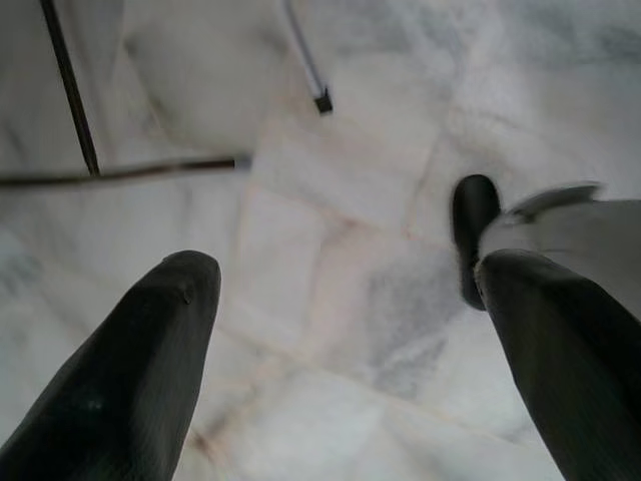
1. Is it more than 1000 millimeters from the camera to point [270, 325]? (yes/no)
No.
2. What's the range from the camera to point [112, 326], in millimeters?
63
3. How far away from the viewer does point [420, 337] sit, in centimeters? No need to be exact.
62
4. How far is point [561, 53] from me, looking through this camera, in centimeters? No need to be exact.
55
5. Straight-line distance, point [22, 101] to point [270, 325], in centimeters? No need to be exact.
70
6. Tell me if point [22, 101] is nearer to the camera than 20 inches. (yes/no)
No.
